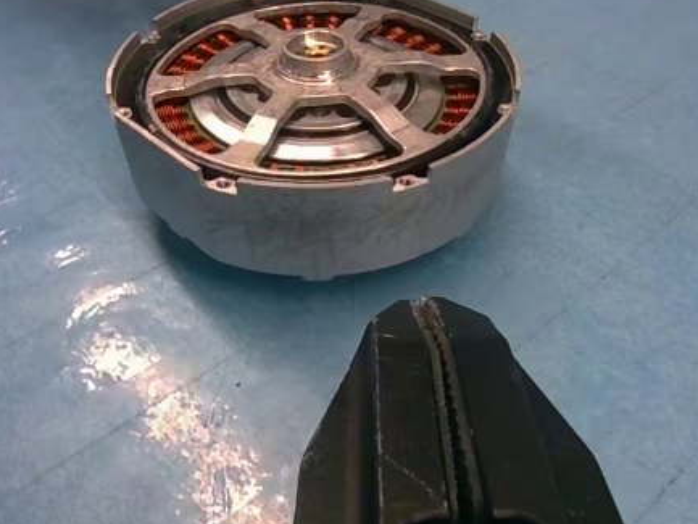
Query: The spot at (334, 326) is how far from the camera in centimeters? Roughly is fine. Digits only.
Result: 15
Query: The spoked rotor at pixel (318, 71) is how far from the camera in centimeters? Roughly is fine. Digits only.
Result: 15
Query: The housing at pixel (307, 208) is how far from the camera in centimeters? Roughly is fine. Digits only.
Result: 13
